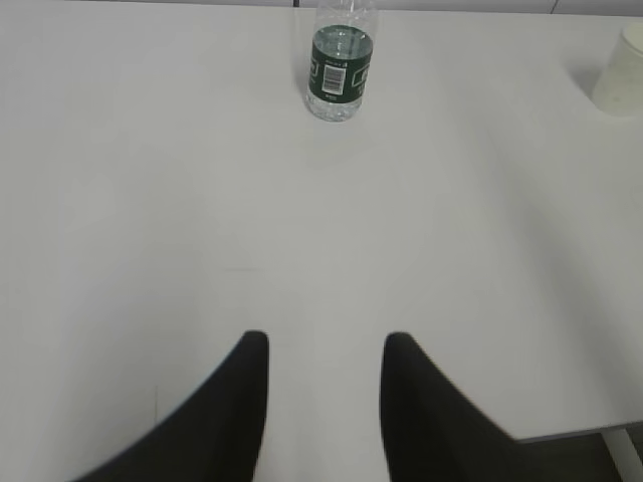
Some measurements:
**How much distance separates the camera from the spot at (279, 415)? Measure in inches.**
13.8

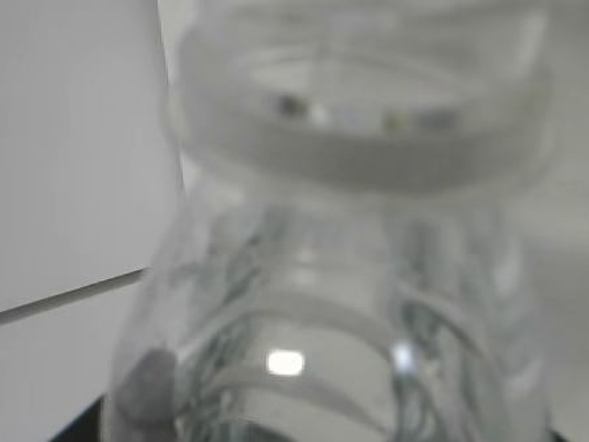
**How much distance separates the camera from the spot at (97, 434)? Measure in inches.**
3.5

